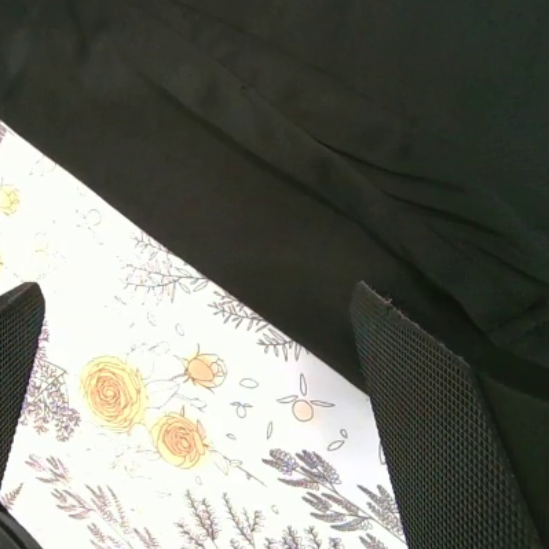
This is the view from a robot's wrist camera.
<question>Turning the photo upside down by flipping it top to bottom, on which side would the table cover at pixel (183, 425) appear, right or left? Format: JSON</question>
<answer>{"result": "left"}</answer>
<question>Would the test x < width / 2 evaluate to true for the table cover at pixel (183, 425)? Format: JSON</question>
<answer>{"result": "yes"}</answer>
